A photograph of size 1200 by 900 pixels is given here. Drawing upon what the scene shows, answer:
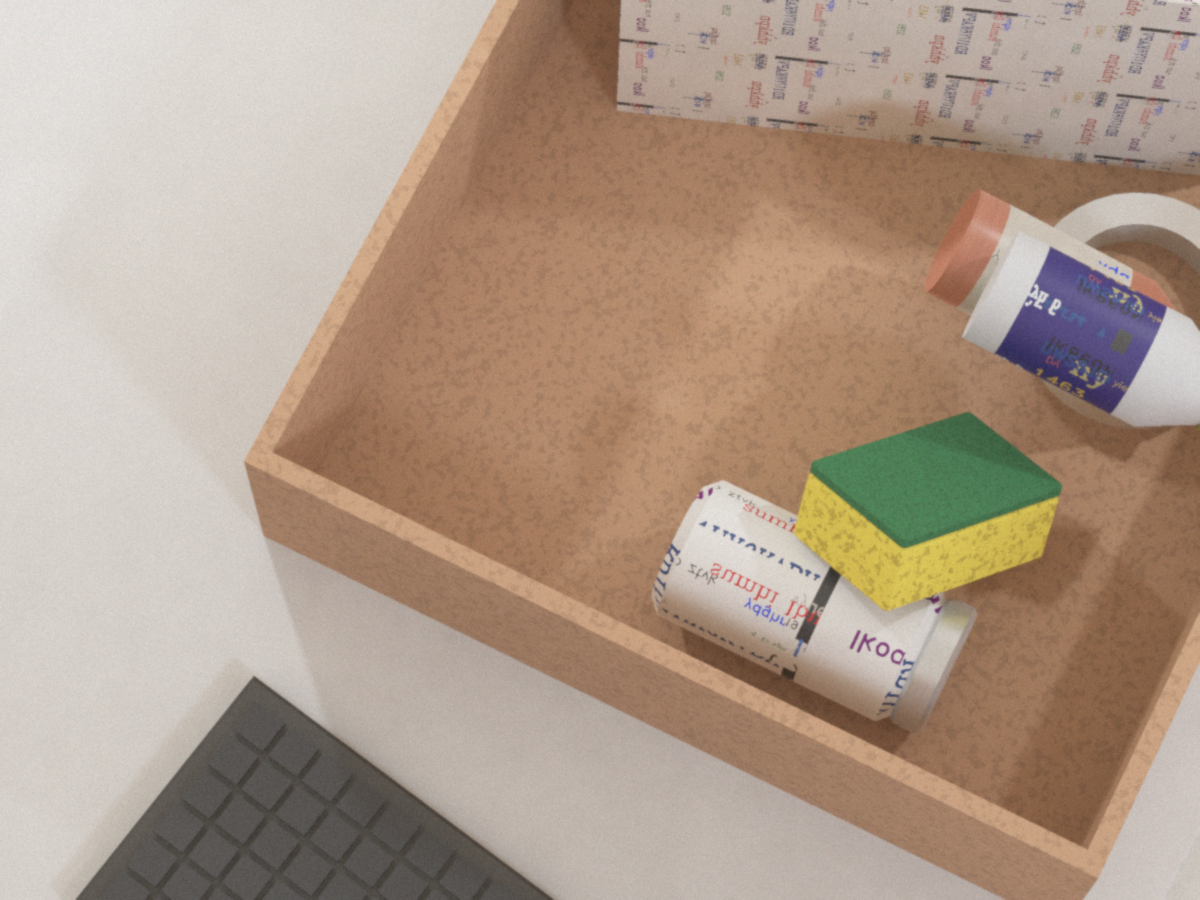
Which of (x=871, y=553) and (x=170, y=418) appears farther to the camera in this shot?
(x=170, y=418)

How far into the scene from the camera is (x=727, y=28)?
1.764 m

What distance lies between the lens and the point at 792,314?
1846 millimetres

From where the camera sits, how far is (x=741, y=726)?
1710 mm

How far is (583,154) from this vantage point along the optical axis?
186.7 cm

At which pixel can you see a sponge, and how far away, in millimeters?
[927,510], 1714 millimeters

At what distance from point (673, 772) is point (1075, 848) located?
21.0 cm

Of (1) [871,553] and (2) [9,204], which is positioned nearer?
(1) [871,553]

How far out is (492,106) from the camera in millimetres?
1817

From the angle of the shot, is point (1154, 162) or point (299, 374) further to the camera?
point (1154, 162)

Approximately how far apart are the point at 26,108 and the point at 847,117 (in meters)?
0.384

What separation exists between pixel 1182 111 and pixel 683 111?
23.3cm

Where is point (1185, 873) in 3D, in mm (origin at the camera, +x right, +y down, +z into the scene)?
(391, 283, 2668)

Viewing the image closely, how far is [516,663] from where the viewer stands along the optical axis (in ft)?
5.906

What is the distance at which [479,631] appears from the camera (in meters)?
1.784

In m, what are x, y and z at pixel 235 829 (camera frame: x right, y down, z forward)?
(-0.160, 0.167, 1.760)

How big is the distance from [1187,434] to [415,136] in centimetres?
38.4

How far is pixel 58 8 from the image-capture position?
188.9 centimetres
